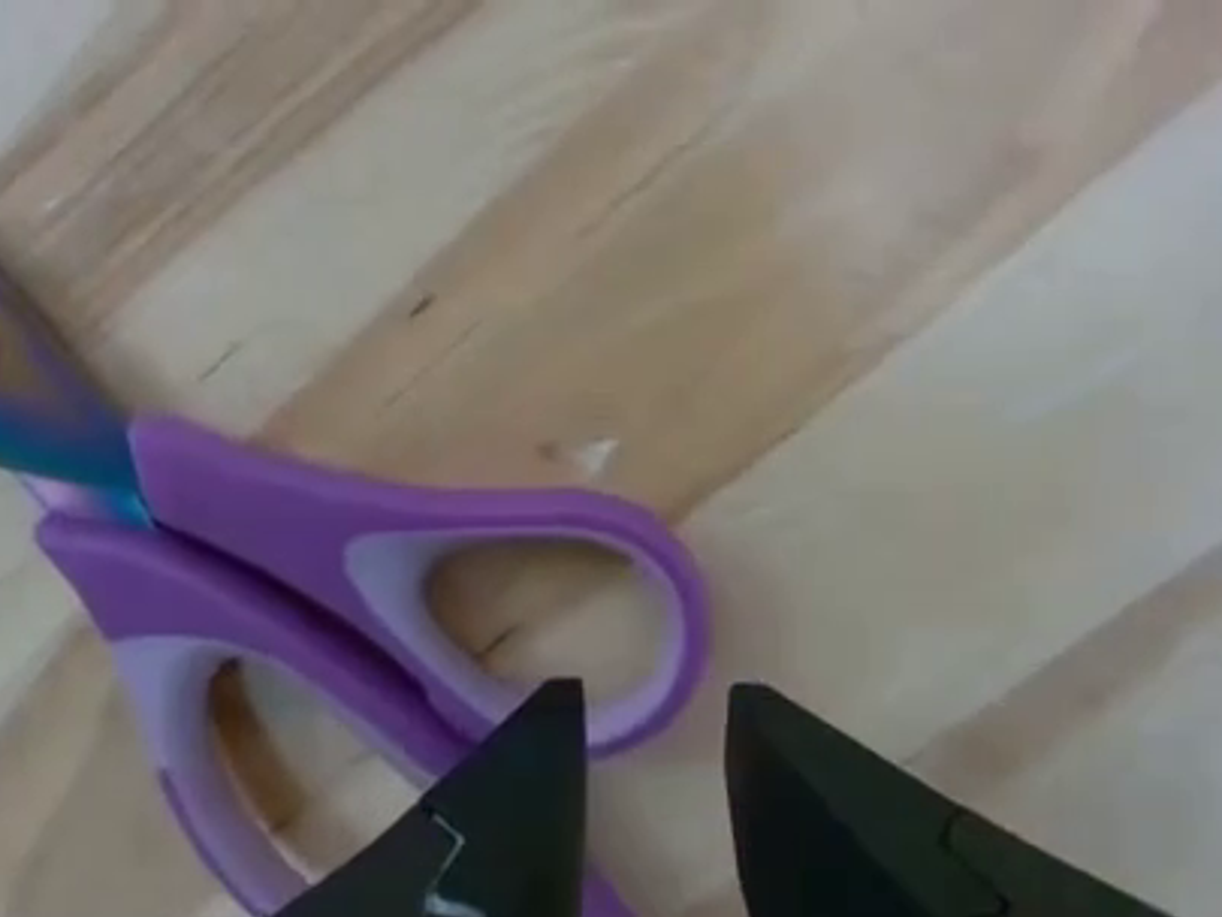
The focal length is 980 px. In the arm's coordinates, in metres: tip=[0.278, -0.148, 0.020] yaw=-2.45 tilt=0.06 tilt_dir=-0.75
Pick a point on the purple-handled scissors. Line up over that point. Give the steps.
Purple-handled scissors: at (348, 589)
Where the gripper would land: (640, 622)
Gap right in the picture: about -0.040 m
Gap up in the picture: about 0.007 m
Picture right, in the arm's axes = (cos(yaw), sin(yaw)) = (cos(-2.45), sin(-2.45)) = (-0.770, -0.638)
Picture up, in the arm's axes = (-sin(yaw), cos(yaw)) = (0.638, -0.770)
Move = gap right * picture right + gap up * picture up = -0.040 * (-0.770, -0.638) + 0.007 * (0.638, -0.770) = (0.035, 0.020) m
Goal = tip + move = (0.278, -0.148) + (0.035, 0.020) = (0.313, -0.128) m
Distance to move = sqrt(0.035^2 + 0.020^2) = 0.040 m
Lined up before moving (within 0.02 m)? 0.040 >= 0.02, so no
